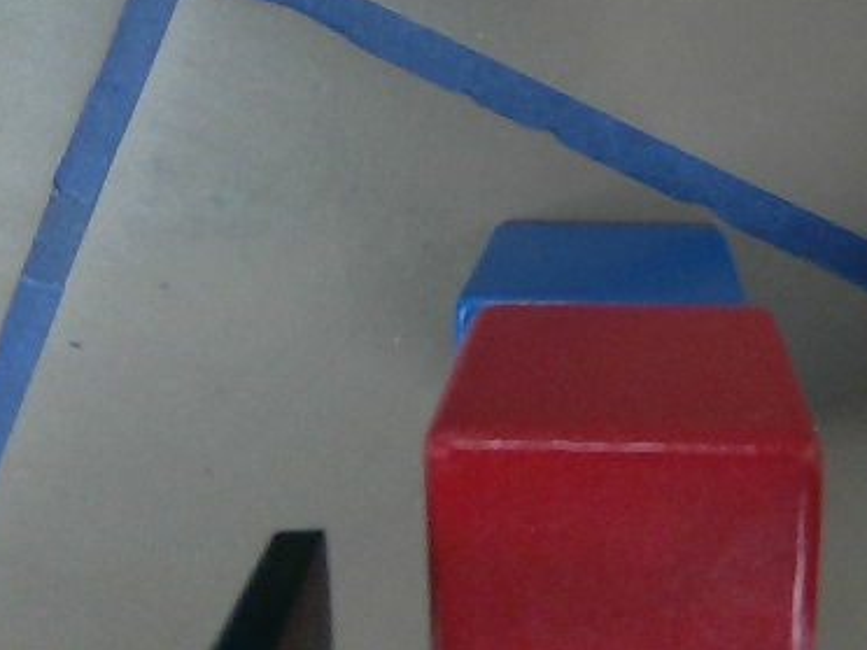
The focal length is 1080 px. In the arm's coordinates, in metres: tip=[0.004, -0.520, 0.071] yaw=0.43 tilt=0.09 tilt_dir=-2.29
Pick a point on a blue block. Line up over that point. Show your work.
Blue block: at (539, 262)
Spot straight below the gripper: (615, 560)
Error right in the image ~ -0.014 m
Error up in the image ~ 0.034 m
Image right, in the arm's axes = (cos(yaw), sin(yaw)) = (cos(0.43), sin(0.43)) = (0.909, 0.417)
Image up, in the arm's axes = (-sin(yaw), cos(yaw)) = (-0.417, 0.909)
Move = error right * image right + error up * image up = -0.014 * (0.909, 0.417) + 0.034 * (-0.417, 0.909) = (-0.027, 0.025) m
Target = tip + move = (0.004, -0.520) + (-0.027, 0.025) = (-0.023, -0.495) m
Distance to move = sqrt((-0.027)**2 + 0.025**2) = 0.037 m
Lined up already (within 0.02 m)? 0.037 >= 0.02, so no
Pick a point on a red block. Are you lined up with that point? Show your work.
Red block: at (628, 462)
Spot straight below the gripper: (615, 560)
Error right in the image ~ 0.002 m
Error up in the image ~ 0.026 m
Image right, in the arm's axes = (cos(yaw), sin(yaw)) = (cos(0.43), sin(0.43)) = (0.909, 0.417)
Image up, in the arm's axes = (-sin(yaw), cos(yaw)) = (-0.417, 0.909)
Move = error right * image right + error up * image up = 0.002 * (0.909, 0.417) + 0.026 * (-0.417, 0.909) = (-0.009, 0.024) m
Target = tip + move = (0.004, -0.520) + (-0.009, 0.024) = (-0.005, -0.496) m
Distance to move = sqrt((-0.009)**2 + 0.024**2) = 0.026 m
Lined up (within 0.02 m)? 0.026 >= 0.02, so no
